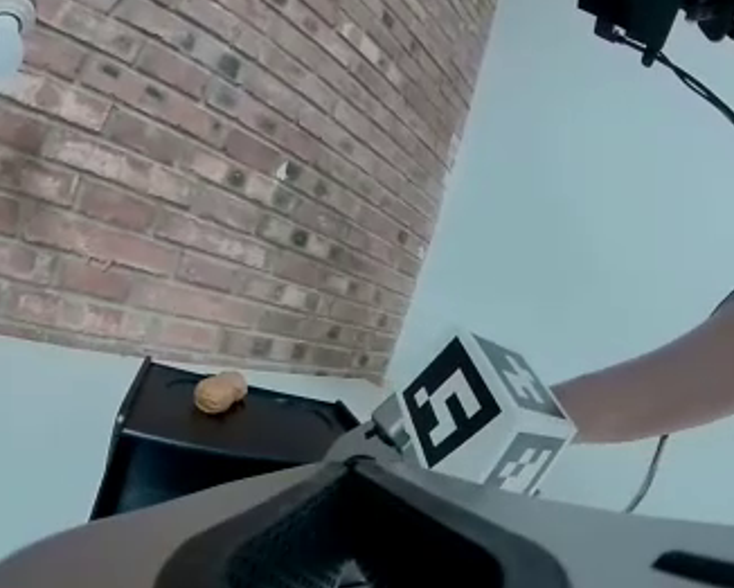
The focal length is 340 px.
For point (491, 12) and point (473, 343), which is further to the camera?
point (491, 12)

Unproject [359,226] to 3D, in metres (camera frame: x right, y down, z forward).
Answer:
(-0.018, -0.163, 0.806)

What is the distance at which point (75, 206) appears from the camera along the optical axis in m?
0.39

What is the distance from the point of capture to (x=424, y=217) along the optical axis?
98.0 cm

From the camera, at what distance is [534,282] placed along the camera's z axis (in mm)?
811

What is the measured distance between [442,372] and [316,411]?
0.26m

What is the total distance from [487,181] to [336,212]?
1.603ft

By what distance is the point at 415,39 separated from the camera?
2.599 ft

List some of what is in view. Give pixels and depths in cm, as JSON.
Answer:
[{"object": "brick wall", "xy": [129, 70], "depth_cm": 39.3}]

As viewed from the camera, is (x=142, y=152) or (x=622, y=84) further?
(x=622, y=84)

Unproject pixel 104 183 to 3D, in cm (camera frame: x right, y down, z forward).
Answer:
(-38.8, -16.7, 41.5)

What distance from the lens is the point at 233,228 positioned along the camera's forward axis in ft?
1.91

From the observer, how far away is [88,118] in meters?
0.37

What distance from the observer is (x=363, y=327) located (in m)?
0.90

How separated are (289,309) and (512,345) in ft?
1.80

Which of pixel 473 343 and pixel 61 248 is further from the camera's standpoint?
pixel 61 248

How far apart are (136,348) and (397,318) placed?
0.69 metres

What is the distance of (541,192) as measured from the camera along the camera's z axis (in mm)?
840
